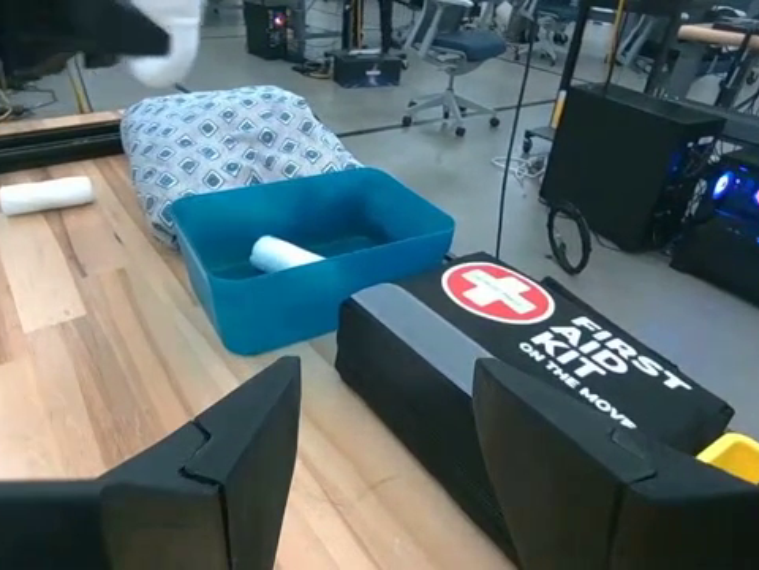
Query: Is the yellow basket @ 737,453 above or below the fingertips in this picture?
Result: below
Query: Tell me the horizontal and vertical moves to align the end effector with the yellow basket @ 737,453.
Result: 16.5 centimeters right, then 9.5 centimeters down
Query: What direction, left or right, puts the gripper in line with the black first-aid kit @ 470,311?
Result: right
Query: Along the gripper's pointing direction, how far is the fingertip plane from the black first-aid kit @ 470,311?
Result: 16.6 centimeters
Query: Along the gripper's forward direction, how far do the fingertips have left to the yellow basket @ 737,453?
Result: 9.5 centimeters
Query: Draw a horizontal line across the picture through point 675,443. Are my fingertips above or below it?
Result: above
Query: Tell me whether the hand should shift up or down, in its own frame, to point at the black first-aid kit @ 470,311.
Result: down
